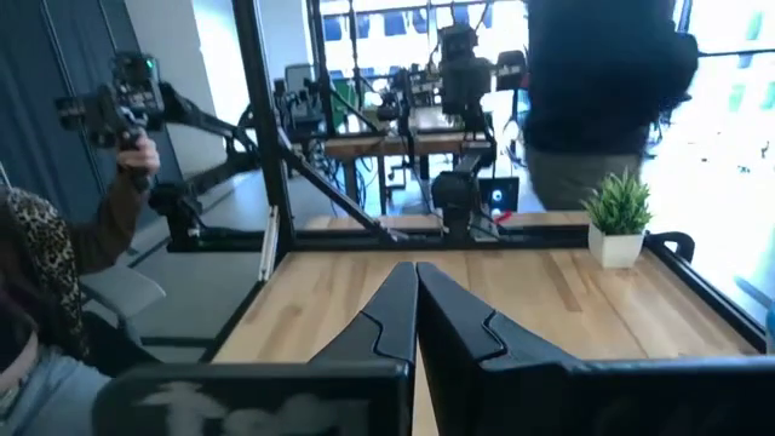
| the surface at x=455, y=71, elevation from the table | 34.5 cm |
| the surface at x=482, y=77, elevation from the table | 33.5 cm |
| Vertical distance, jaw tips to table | 33.8 cm |
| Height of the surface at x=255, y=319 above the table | 0.0 cm |
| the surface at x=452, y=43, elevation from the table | 38.2 cm |
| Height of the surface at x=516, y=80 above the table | 32.4 cm |
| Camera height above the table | 40.1 cm |
